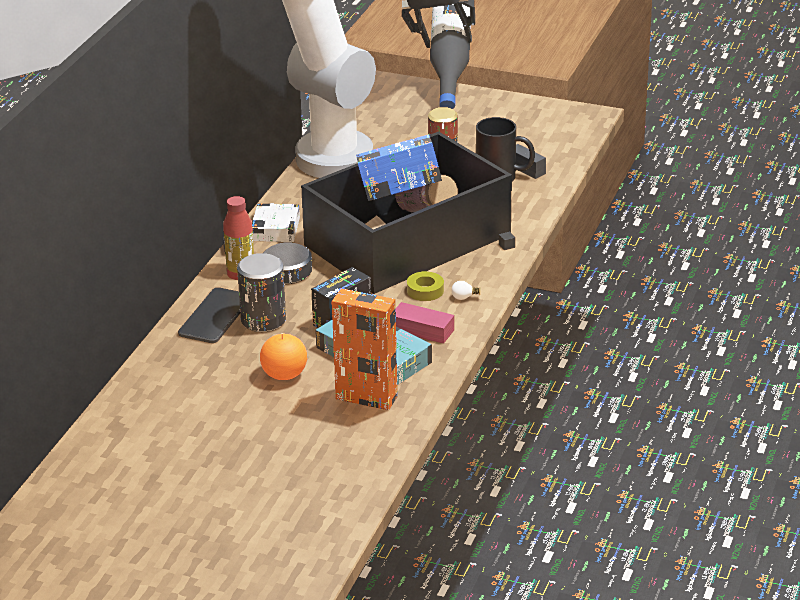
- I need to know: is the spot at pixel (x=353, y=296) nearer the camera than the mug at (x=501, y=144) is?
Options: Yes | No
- Yes
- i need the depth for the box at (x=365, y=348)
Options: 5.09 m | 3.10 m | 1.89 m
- 3.10 m
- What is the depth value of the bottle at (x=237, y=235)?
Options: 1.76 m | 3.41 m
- 3.41 m
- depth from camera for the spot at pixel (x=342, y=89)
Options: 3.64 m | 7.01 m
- 3.64 m
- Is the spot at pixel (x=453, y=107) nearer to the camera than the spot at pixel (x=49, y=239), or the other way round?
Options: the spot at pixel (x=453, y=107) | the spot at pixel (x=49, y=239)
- the spot at pixel (x=49, y=239)
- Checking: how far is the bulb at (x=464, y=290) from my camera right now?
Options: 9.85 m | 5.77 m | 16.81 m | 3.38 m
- 3.38 m
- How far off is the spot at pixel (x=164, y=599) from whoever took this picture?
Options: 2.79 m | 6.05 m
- 2.79 m
